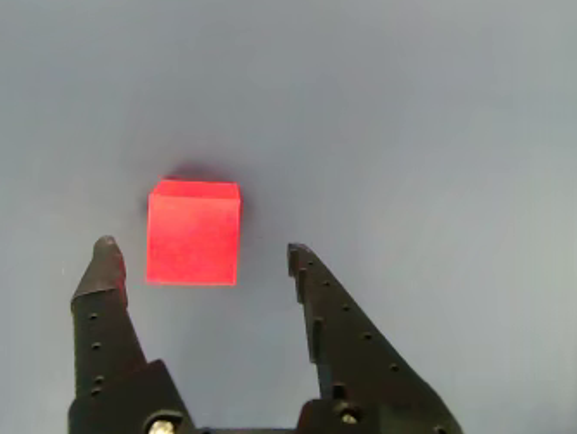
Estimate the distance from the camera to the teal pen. I can't tell, because I don't see any teal pen.
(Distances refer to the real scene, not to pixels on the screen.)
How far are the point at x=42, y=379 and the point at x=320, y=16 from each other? Approx. 18.9cm.
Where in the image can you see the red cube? x=194, y=234
